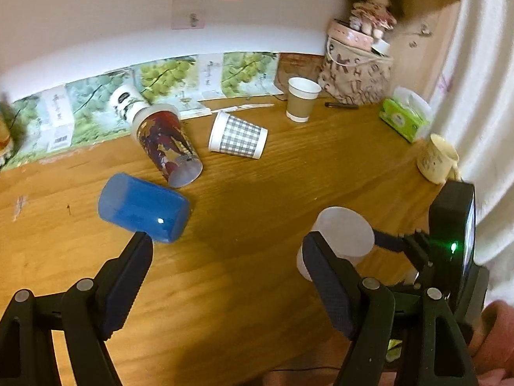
Prompt: When the paper cup near column 236, row 137 is pulled away from the green tissue pack, which side of the paper cup near column 236, row 137 goes first, left or right?
Response: Left.

Prompt: If the photo were rotated a quarter turn clockwise, would the green tissue pack end up nearer the bottom or top?
Response: Bottom.

Prompt: If you stood in front of the camera looking at it, would the white plastic cup near column 342, row 227 be on your left?
Response: Yes.

Prompt: Held up at the same distance, which would hide a smaller area of the wall behind it, the paper cup near column 236, row 137 or the bag near column 353, row 75?
Response: The paper cup.

Prompt: Suppose the bag near column 353, row 75 moved straight down the image without any sideways drift. Would it end up in the left half of the frame?
Response: No.

Prompt: If a card slides sideways across the lens and the paper cup near column 236, row 137 is still visible after the white plastic cup near column 342, row 227 is hidden, which side did the card come from, right or left?
Response: Right.

